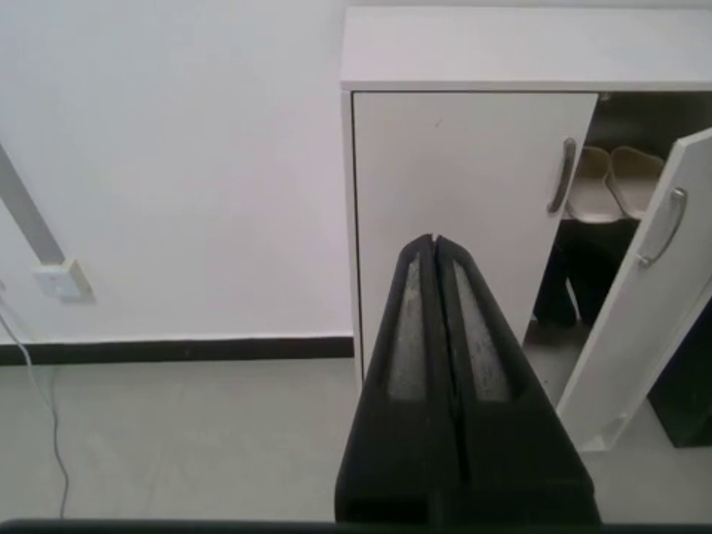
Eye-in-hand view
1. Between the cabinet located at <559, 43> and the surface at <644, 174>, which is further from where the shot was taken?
the surface at <644, 174>
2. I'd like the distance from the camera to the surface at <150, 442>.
1.165 meters
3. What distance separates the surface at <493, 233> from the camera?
0.652 meters
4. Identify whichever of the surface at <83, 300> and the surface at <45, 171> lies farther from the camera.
the surface at <83, 300>
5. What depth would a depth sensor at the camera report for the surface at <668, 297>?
0.689 meters
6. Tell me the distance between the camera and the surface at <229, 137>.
0.900 meters
